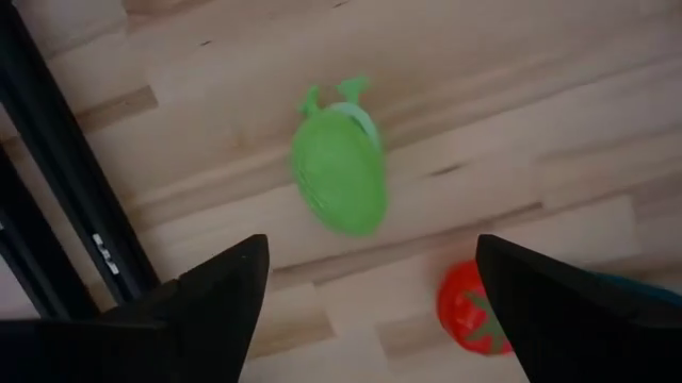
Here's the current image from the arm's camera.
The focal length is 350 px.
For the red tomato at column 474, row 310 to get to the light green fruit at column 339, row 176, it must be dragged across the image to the left.
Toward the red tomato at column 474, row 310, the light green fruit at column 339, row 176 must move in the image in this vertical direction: down.
